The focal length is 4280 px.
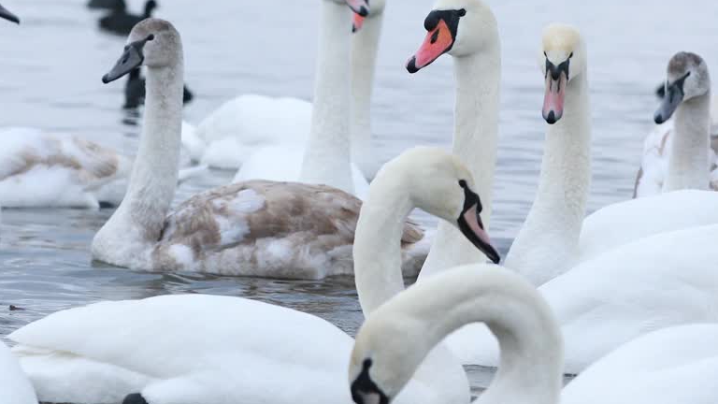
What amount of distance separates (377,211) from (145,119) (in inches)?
324

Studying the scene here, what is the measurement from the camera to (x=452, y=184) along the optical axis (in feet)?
51.3

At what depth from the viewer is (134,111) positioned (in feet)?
137

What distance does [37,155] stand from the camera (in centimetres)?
2807

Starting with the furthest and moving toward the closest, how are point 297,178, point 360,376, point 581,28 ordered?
point 581,28 > point 297,178 > point 360,376

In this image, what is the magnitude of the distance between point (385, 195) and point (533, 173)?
55.7ft

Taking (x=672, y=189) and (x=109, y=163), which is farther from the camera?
(x=109, y=163)

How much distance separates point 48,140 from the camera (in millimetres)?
28342

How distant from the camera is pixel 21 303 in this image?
2044 cm

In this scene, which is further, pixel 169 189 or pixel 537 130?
pixel 537 130

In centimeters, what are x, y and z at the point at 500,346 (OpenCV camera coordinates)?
(46, 47, 1378)

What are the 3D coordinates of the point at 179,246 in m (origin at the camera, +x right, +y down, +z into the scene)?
(-0.98, 0.24, 23.39)

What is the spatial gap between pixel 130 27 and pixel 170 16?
8.96 metres

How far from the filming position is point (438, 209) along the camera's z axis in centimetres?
1574

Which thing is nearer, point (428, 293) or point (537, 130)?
point (428, 293)

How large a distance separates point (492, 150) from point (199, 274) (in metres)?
3.55

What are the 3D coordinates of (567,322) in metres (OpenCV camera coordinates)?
(0.86, 0.50, 17.72)

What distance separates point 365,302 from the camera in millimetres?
16294

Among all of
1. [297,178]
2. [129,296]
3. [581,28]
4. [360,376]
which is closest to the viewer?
[360,376]

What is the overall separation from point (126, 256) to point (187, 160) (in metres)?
11.8

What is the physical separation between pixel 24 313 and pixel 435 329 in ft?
22.4

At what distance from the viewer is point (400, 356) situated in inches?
507

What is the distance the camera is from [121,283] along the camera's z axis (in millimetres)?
22288
